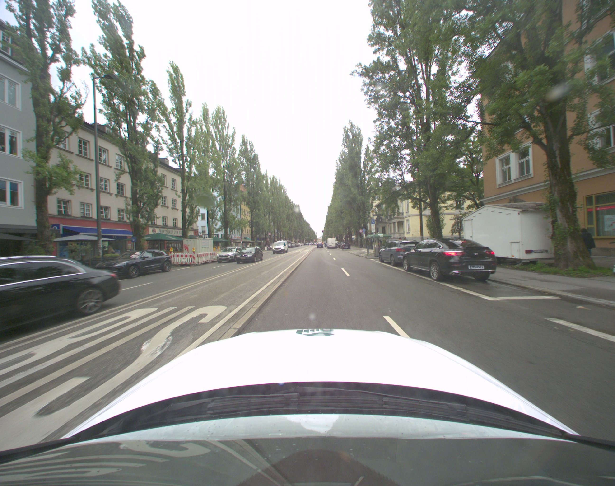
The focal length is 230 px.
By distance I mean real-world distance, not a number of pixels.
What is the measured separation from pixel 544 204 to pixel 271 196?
65.2 metres

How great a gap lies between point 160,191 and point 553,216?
89.5 feet

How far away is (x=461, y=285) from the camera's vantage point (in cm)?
757

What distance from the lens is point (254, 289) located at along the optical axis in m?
7.05

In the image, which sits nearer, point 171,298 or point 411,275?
point 171,298

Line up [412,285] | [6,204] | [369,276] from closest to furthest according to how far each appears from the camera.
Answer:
[412,285] → [369,276] → [6,204]

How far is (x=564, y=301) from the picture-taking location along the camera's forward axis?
5.39 metres

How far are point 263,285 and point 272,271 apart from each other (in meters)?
4.08

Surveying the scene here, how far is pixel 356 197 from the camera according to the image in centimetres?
5243

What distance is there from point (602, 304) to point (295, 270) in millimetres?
10573

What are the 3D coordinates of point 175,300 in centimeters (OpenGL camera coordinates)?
(-359, -154, -607)

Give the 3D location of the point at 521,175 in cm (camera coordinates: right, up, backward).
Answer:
(1647, 511, -1806)

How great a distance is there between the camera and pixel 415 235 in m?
39.9

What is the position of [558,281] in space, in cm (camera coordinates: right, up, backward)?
(791, -125, -736)

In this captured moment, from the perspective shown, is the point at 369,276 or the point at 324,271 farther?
the point at 324,271

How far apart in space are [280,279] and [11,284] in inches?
253

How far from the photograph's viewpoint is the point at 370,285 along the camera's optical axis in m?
7.97

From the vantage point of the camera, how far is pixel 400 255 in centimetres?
1329

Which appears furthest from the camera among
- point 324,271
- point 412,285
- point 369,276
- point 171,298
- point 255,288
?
point 324,271

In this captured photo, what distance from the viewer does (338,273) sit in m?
11.1

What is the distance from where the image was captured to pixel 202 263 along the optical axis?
22.2 metres

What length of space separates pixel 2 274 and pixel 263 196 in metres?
60.3

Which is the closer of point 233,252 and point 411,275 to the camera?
point 411,275
